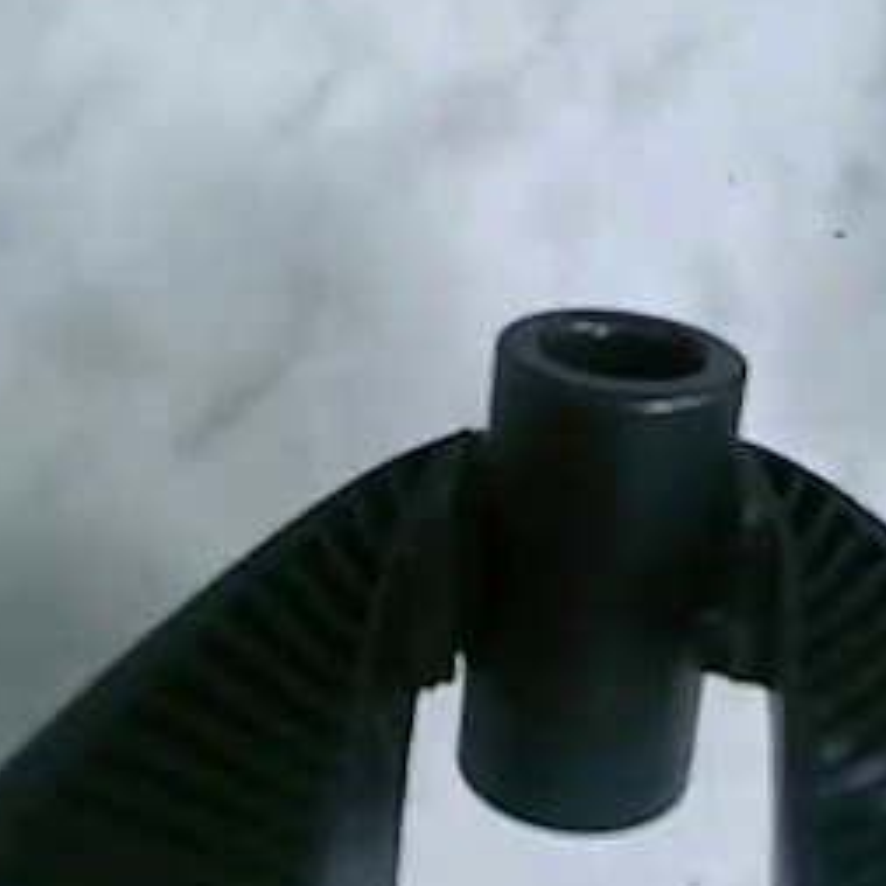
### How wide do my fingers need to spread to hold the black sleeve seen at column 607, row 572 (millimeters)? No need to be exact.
21

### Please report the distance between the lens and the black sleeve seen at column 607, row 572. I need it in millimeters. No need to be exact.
115

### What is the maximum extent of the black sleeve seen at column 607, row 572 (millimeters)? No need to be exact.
40

